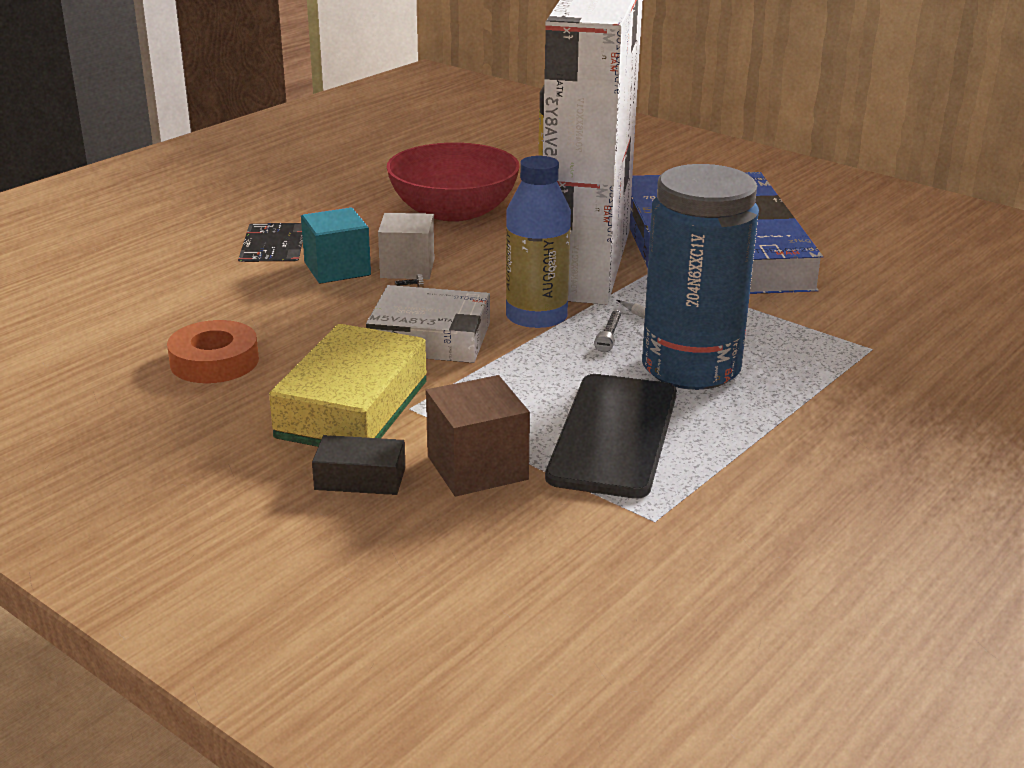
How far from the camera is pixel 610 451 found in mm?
891

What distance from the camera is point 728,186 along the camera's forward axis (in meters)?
0.92

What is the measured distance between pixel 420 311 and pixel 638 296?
7.90 inches

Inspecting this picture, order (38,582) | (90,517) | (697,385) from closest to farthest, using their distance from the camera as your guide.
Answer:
(38,582)
(90,517)
(697,385)

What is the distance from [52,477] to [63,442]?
44 millimetres

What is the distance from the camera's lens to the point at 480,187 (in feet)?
3.97

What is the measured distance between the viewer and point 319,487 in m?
0.86

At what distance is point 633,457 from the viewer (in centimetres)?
88.5

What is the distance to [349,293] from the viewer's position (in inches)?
44.08

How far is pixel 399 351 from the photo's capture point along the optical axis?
95.2 cm

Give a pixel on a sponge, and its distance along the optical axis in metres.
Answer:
(348, 385), 0.909 metres

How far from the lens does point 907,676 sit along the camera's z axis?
71.4 cm

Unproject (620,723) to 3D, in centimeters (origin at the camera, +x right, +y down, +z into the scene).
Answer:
(5.6, 17.6, 68.2)

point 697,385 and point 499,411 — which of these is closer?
point 499,411

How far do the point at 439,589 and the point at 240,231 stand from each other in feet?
1.87

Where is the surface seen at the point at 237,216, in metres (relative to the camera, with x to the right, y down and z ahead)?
(-0.264, -0.161, 1.264)

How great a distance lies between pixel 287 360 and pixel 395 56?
320.0 centimetres

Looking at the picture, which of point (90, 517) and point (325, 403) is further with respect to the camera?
point (325, 403)

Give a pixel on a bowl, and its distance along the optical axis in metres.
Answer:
(453, 173), 1.315 metres
